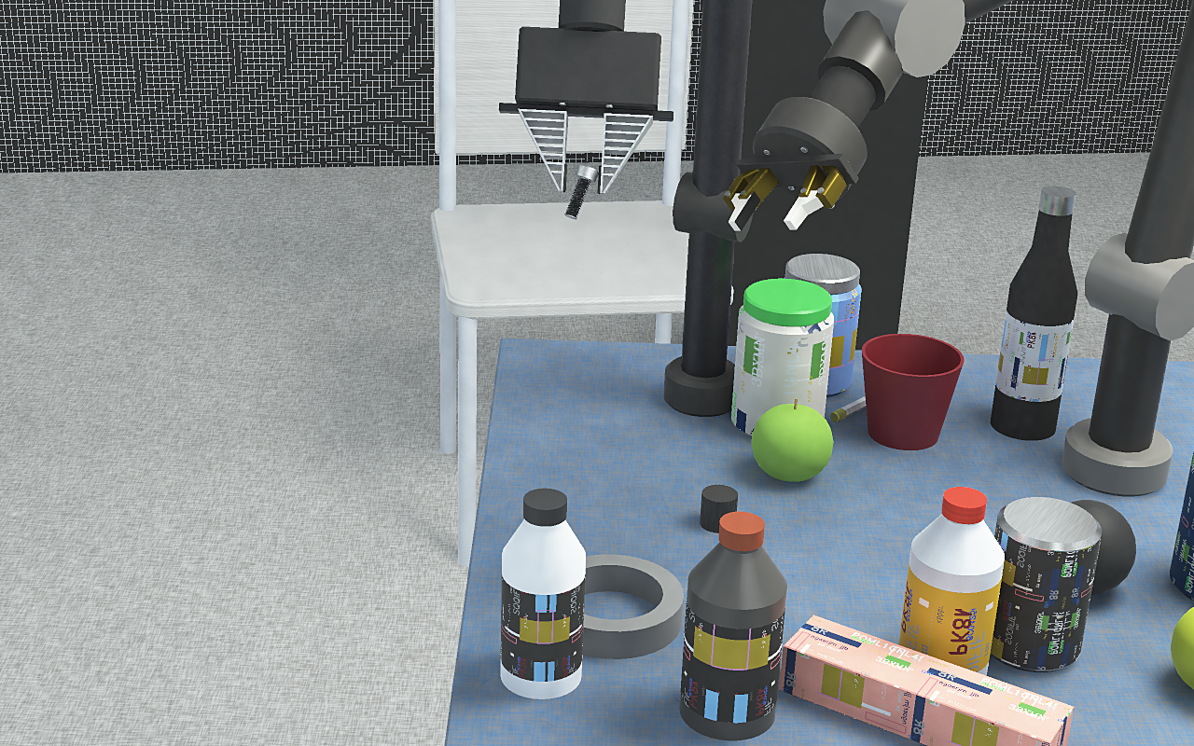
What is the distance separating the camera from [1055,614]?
1292mm

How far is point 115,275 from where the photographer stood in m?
3.885

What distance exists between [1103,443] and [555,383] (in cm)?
50.9

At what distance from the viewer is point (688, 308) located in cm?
164.9

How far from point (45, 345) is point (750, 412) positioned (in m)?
2.292

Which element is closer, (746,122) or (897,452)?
(897,452)

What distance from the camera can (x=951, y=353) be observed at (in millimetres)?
1636

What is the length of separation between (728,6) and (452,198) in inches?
59.99

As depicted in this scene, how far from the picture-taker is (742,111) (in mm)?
1569

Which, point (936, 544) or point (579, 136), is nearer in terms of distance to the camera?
point (936, 544)

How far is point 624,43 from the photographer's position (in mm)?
1296

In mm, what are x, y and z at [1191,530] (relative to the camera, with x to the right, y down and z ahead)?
(460, 122, 1393)

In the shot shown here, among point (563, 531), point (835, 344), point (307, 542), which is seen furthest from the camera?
point (307, 542)

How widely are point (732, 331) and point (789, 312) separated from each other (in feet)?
5.205

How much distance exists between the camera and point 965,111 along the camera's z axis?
4.763 metres

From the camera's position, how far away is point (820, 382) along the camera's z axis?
1.612 meters

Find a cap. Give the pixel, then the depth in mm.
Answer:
(716, 505), 1472 mm

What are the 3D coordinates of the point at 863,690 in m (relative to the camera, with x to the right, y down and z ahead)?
(0.184, 0.220, 1.246)
